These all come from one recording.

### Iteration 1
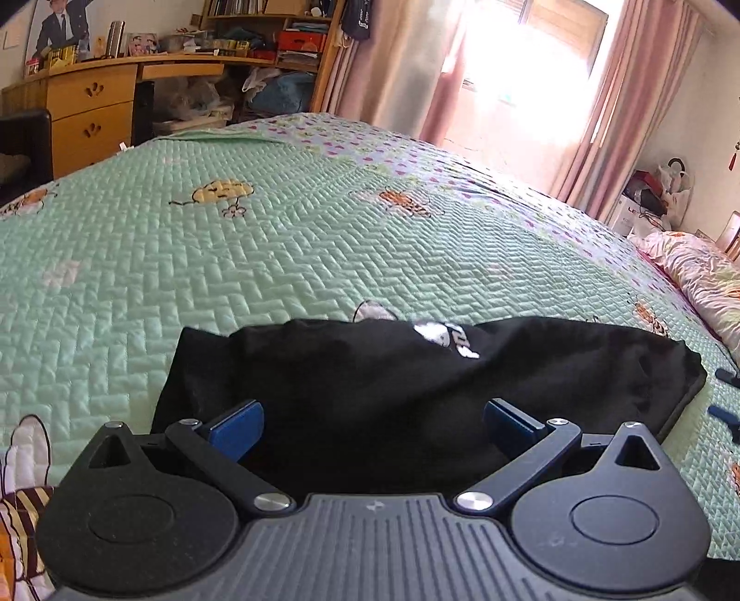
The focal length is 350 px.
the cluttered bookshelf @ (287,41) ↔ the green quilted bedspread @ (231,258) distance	1941 millimetres

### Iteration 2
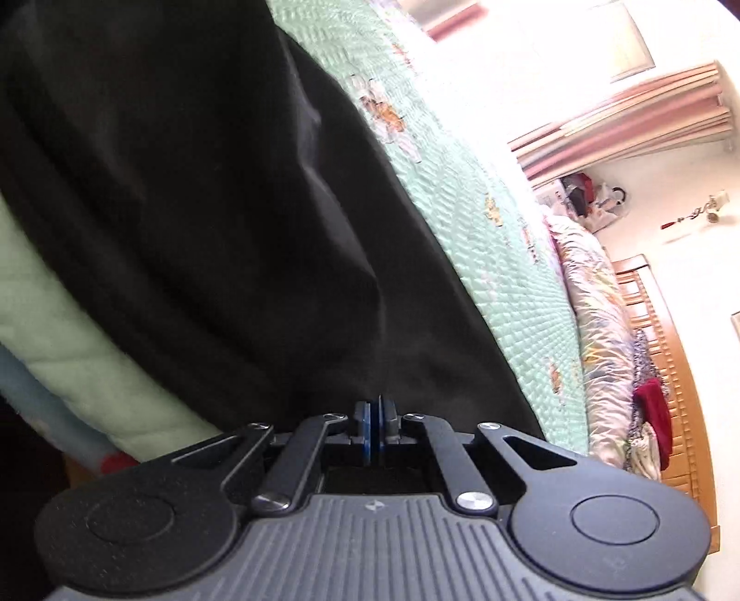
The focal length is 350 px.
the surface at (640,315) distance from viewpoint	1437 millimetres
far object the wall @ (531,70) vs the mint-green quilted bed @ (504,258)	The wall
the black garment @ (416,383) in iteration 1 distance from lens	209 millimetres
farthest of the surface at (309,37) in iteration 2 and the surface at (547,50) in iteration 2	The surface at (547,50) in iteration 2
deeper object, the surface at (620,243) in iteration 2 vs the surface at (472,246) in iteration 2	The surface at (620,243) in iteration 2
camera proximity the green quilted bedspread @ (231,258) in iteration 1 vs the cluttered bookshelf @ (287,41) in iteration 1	The green quilted bedspread
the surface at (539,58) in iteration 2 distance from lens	1649 millimetres
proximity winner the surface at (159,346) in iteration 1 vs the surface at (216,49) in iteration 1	The surface at (159,346) in iteration 1
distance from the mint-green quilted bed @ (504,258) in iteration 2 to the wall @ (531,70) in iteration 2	2156 millimetres
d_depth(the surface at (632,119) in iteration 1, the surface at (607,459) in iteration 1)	1422 millimetres
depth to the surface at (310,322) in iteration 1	227 millimetres
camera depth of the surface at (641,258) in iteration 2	1624 millimetres
